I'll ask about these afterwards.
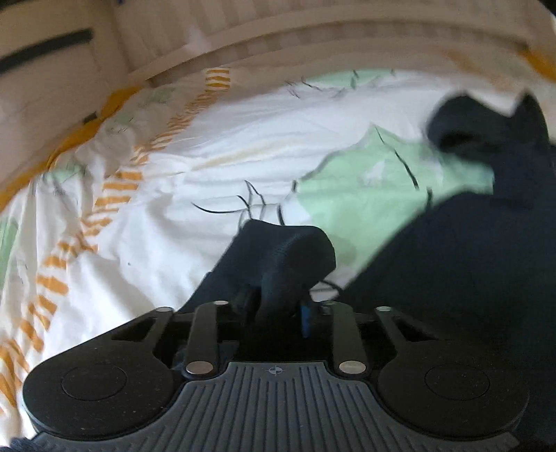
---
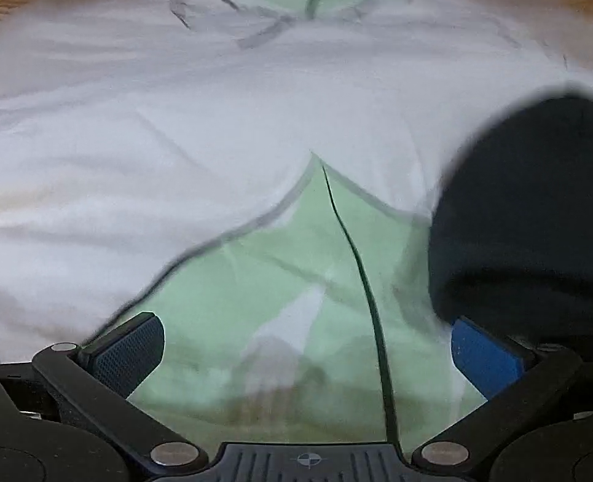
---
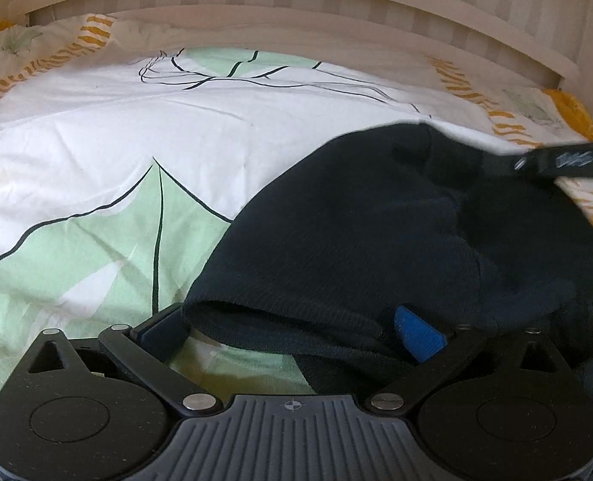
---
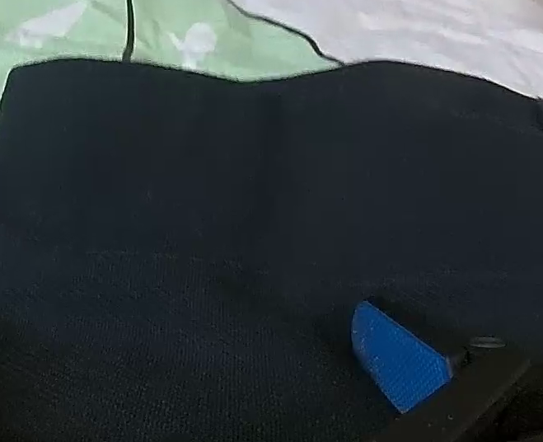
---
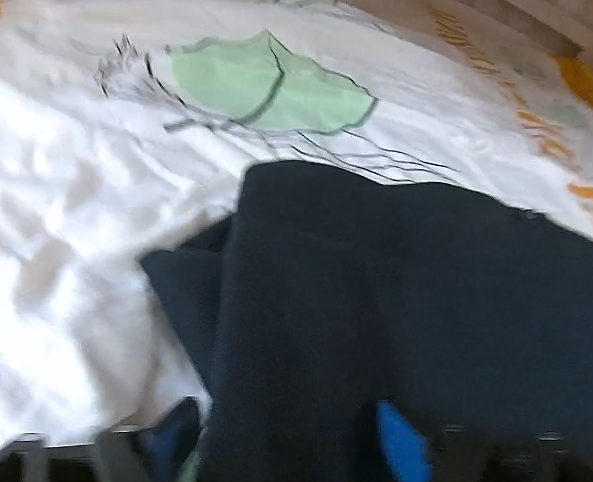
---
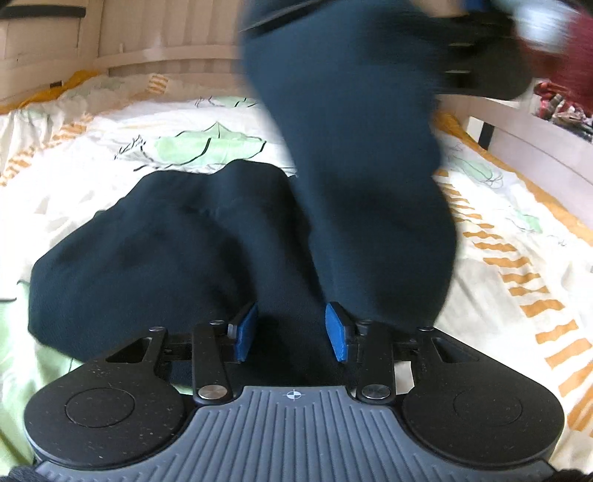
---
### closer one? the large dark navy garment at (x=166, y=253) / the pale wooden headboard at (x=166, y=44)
The large dark navy garment.

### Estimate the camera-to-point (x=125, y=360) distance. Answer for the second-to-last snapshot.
15.1 centimeters.

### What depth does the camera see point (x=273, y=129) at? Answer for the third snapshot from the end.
17.0 centimeters.

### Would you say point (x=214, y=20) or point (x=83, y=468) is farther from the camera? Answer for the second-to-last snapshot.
Point (x=214, y=20).

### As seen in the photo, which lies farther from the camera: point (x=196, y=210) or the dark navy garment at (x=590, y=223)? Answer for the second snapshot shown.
Point (x=196, y=210).

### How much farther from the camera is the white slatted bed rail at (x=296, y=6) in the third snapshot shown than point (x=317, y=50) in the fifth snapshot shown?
10.8 centimeters.

